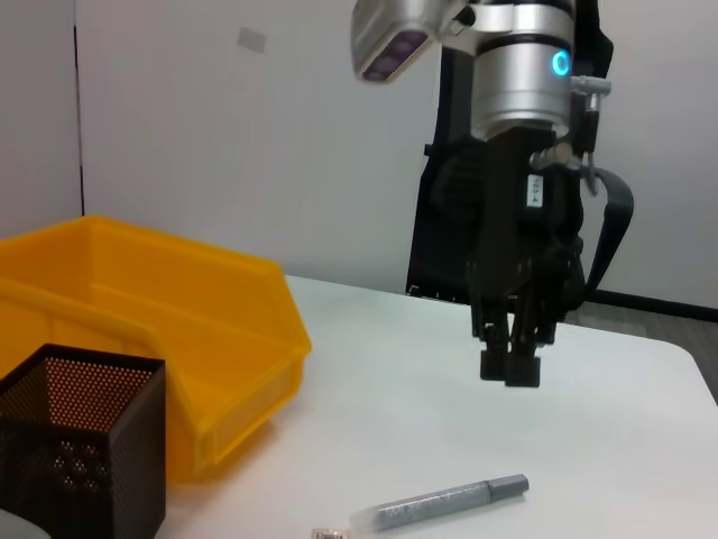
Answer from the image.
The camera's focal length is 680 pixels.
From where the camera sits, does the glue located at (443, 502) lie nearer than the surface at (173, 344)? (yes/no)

yes

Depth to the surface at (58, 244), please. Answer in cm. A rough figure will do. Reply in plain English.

The camera sees the surface at (58, 244) at a depth of 54 cm.

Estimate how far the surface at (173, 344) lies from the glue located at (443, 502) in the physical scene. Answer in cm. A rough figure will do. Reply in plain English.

The 3D distance between the glue located at (443, 502) and the surface at (173, 344) comes to 25 cm.

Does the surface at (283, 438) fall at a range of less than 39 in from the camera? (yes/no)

yes

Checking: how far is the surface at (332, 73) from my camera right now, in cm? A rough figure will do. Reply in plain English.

Measured from the camera, the surface at (332, 73) is 74 cm away.

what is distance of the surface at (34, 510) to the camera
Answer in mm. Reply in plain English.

Relative to the camera, the surface at (34, 510) sits at a depth of 338 mm.

